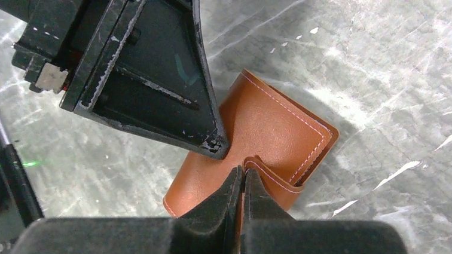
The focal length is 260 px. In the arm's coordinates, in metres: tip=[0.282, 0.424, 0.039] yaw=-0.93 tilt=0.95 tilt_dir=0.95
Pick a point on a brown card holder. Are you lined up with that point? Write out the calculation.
Brown card holder: at (283, 140)
Going straight down, the gripper lands at: (266, 169)
Error right in the picture ≈ 0.021 m
Error up in the picture ≈ 0.020 m
Picture right, in the arm's axes = (cos(yaw), sin(yaw)) = (cos(-0.93), sin(-0.93)) = (0.598, -0.802)
Picture up, in the arm's axes = (-sin(yaw), cos(yaw)) = (0.802, 0.598)
Move = error right * picture right + error up * picture up = 0.021 * (0.598, -0.802) + 0.020 * (0.802, 0.598) = (0.029, -0.005) m
Goal = tip + move = (0.282, 0.424) + (0.029, -0.005) = (0.311, 0.419) m
Length of the move = sqrt(0.029^2 + (-0.005)^2) = 0.029 m
Lined up (within 0.02 m)? 0.029 >= 0.02, so no
